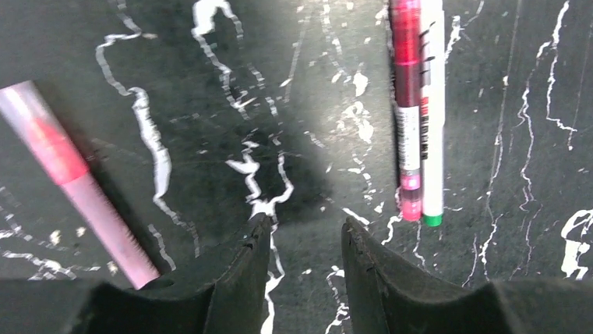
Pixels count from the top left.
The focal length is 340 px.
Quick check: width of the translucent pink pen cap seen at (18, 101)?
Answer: My estimate is 0.5 in.
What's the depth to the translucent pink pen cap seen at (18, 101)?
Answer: About 4.8 in from the camera.
